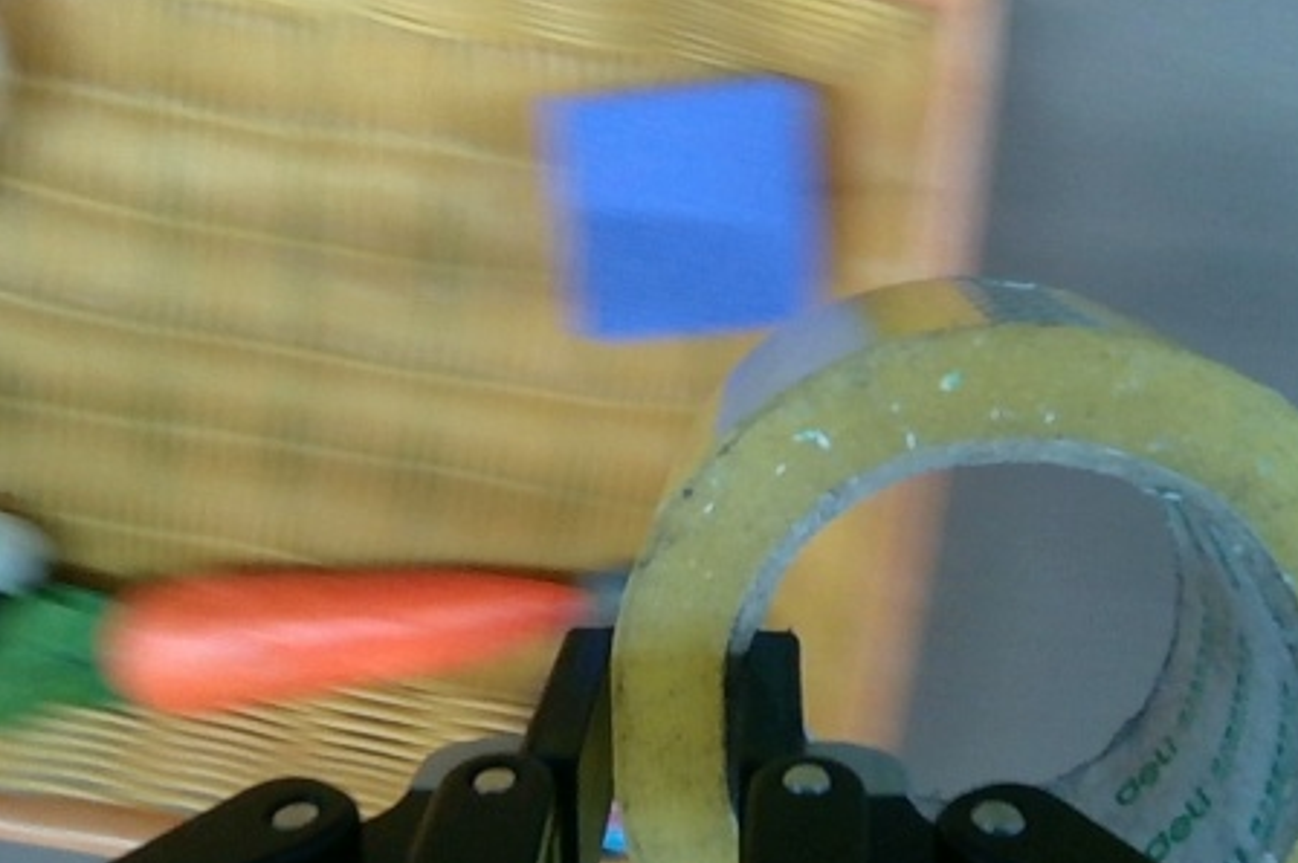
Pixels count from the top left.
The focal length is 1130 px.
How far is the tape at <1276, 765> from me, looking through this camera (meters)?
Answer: Somewhere near 0.153 meters.
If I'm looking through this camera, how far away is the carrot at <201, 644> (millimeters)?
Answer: 341 millimeters.
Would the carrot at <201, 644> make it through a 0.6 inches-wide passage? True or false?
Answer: false
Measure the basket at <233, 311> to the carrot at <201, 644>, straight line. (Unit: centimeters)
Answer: Just about 10.2 centimeters.
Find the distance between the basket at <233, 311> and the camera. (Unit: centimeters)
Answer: Looks like 34.7 centimeters.
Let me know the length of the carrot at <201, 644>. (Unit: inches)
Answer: Around 6.0 inches long.
